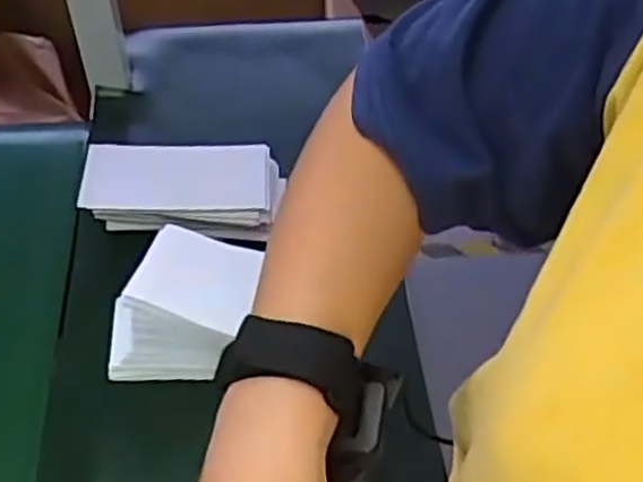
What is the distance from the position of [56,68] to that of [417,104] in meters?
1.026

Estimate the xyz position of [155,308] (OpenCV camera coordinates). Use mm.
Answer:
(-116, 47, 571)

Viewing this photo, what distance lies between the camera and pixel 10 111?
121.7 cm

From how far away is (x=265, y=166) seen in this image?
0.748m

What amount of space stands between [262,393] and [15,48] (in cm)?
107.4

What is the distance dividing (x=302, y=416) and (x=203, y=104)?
59.9cm

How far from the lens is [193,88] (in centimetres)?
84.9

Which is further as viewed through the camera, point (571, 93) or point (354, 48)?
point (354, 48)

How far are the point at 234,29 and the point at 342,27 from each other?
0.382 feet

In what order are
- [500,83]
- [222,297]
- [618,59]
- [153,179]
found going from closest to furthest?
[618,59], [500,83], [222,297], [153,179]

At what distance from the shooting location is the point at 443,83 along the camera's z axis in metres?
0.334

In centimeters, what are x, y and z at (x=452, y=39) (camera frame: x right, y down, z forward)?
(5.2, -8.1, 33.1)

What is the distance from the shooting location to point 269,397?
303 millimetres

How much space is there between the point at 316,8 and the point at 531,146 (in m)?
1.064

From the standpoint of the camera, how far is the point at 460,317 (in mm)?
615

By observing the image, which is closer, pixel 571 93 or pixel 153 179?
pixel 571 93

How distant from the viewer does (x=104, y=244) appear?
716 mm

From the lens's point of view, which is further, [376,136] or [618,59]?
[376,136]

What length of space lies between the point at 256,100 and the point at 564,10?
1.975 ft

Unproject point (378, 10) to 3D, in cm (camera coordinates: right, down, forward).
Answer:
(13.8, -55.6, 198.5)

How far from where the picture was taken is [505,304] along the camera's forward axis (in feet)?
2.016

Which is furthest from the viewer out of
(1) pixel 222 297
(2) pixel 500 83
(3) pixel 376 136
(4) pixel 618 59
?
(1) pixel 222 297

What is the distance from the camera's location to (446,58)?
0.334 m
